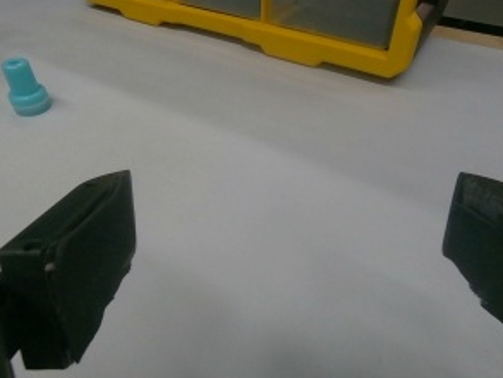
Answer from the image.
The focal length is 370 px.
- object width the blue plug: 2.1 cm.
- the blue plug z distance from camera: 27.1 cm.
